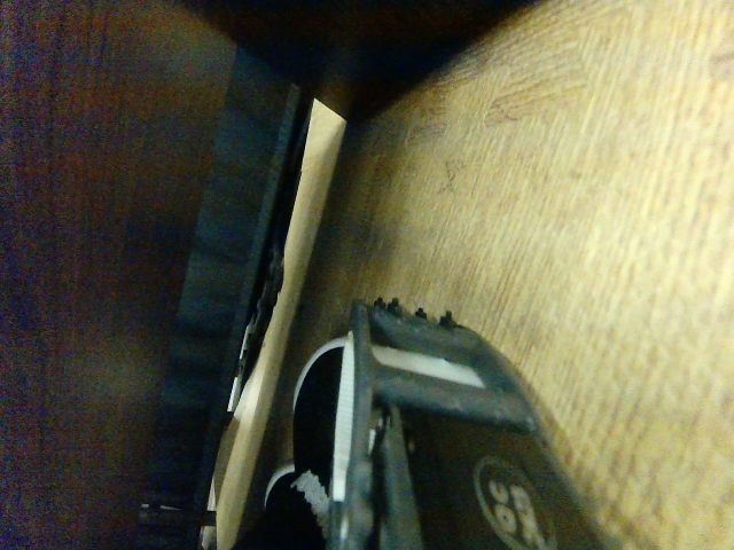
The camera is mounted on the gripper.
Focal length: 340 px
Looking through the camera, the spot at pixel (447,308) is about 90 millimetres away.
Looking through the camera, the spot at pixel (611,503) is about 46 millimetres away.
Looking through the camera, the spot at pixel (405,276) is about 115 millimetres away.
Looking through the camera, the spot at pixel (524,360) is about 65 millimetres away.
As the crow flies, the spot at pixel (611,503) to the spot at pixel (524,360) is 23 millimetres.
